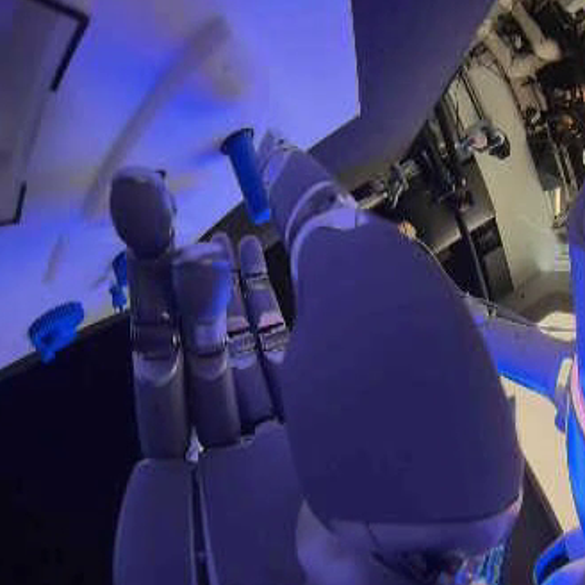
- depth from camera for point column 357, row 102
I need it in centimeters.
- Roughly 17.6 cm.
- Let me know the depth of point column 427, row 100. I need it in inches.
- Roughly 9.7 in.
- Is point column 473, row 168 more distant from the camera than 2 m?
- Nope.
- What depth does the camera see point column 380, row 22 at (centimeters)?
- Roughly 9.5 cm.
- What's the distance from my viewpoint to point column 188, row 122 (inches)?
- Roughly 3.7 in.
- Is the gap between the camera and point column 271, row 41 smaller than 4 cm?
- Nope.
